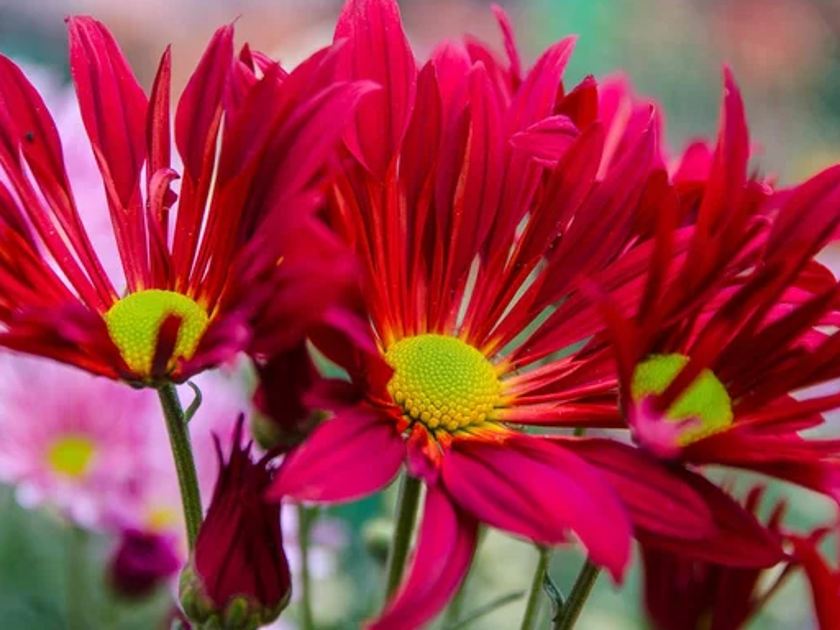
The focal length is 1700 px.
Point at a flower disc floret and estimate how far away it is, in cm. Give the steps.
Location: (442, 381)
Opposite edges: (386, 355), (494, 406)
Apparent span = sqrt((494 - 386)^2 + (406 - 355)^2) = 119 px
True span: about 1.7 cm
Depth = focal length * true span / apparent span = 1700 * 1.7 / 119 = 24.3 cm
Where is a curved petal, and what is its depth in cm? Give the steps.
Location: (538, 496)
Opposite edges: (445, 455), (630, 535)
Apparent span = sqrt((630 - 445)^2 + (535 - 455)^2) = 202 px
True span: about 2.4 cm
Depth = focal length * true span / apparent span = 1700 * 2.4 / 202 = 20.2 cm
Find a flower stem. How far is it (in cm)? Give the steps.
Location: (182, 458)
Opposite edges: (168, 384), (192, 547)
Apparent span = sqrt((192 - 168)^2 + (547 - 384)^2) = 165 px
True span: about 2.1 cm
Depth = focal length * true span / apparent span = 1700 * 2.1 / 165 = 21.6 cm
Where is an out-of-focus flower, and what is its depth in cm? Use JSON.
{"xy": [86, 438], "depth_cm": 41.9}
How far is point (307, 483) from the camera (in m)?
0.20
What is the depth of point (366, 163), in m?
0.23
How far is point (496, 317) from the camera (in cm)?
25.6
